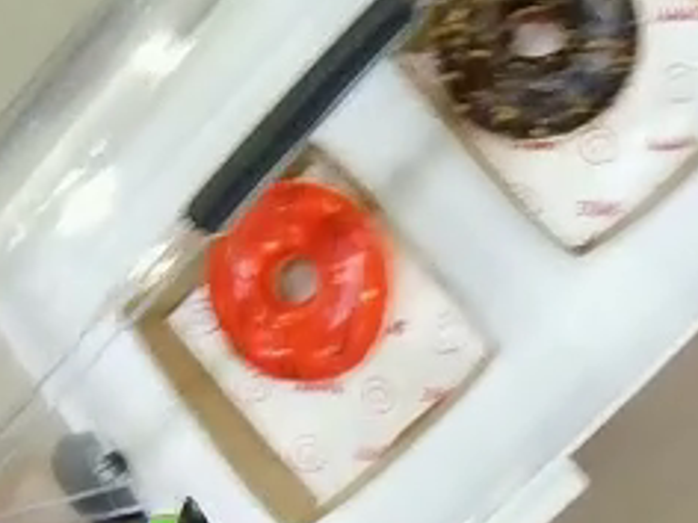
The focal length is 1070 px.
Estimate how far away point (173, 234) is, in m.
0.52
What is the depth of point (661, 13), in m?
0.47
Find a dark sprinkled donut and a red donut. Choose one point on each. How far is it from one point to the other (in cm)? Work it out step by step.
Dark sprinkled donut: pixel (533, 31), depth ≈ 46.9 cm
Red donut: pixel (303, 267), depth ≈ 48.8 cm
Gap in the image plane ≈ 14.8 cm
Depth gap = 48.8 - 46.9 = 1.9 cm
Distance = √(gap in the image plane² + depth gap²) = √(14.8² + 1.9²) = 14.9 cm
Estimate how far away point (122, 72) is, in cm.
52.4
